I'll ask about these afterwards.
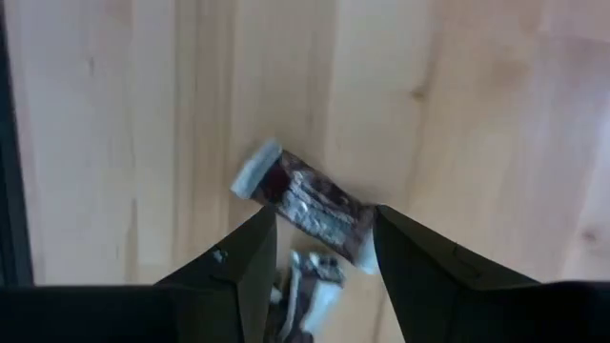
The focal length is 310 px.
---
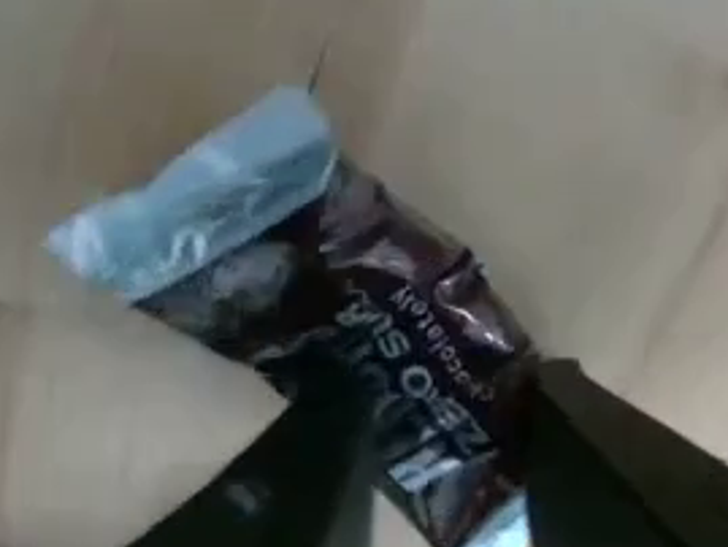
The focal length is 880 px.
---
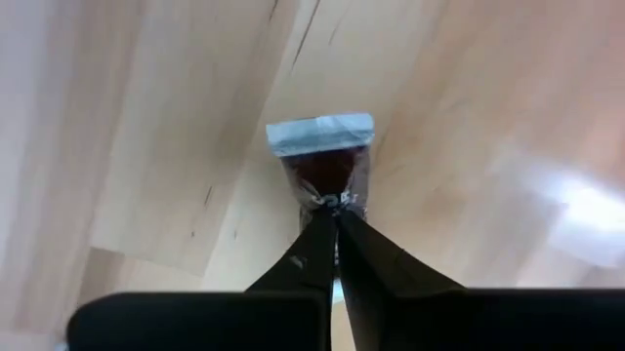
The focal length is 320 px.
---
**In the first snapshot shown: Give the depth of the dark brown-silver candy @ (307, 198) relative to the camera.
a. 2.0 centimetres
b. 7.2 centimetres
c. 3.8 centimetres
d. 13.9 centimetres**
d.

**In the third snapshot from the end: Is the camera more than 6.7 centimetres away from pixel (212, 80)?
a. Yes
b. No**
a.

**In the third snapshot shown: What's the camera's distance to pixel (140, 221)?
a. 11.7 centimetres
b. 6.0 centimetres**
a.

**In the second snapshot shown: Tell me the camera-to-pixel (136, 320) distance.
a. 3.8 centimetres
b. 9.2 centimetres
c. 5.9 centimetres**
b.

